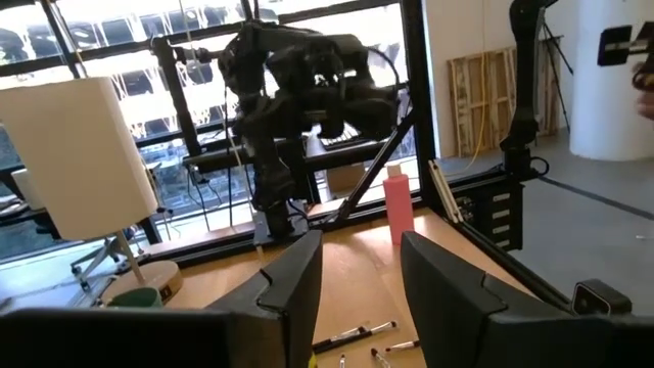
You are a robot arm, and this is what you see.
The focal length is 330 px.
Measure how far the teal cup is from the gripper's fingertips. Measure in m.
=> 0.446
